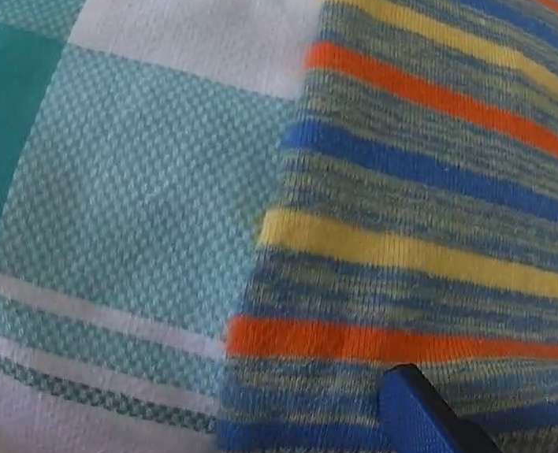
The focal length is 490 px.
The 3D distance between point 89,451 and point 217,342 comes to 0.05 metres.
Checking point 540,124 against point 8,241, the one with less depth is point 8,241.
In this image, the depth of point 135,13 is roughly 0.14 metres.
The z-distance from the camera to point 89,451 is 0.12 metres.
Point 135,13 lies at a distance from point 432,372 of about 0.14 metres.
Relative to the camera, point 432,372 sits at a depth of 0.13 metres.
